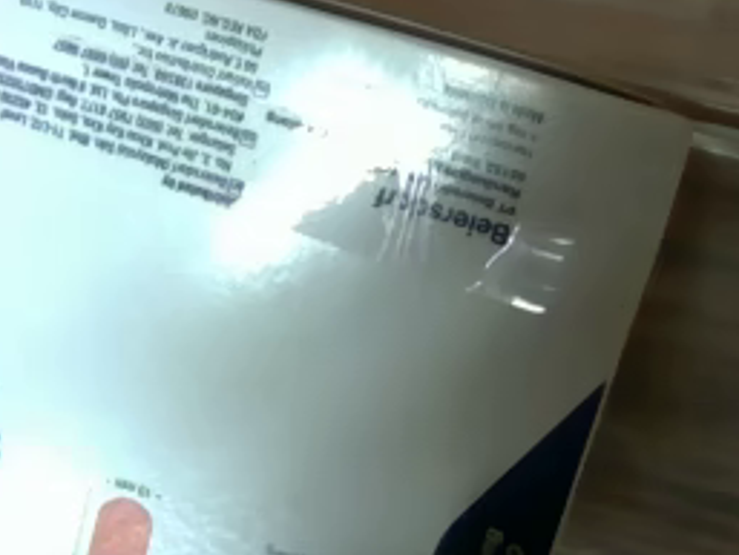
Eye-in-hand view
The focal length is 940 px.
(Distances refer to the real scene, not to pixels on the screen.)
How far apart, point to point, are point (113, 340) and point (608, 110)?
about 2.2 inches
What distance separates point (389, 314) from the camera?
about 3.7 inches
Which one is closer to the lens, point (671, 297) or point (372, 194), in this image?
point (372, 194)
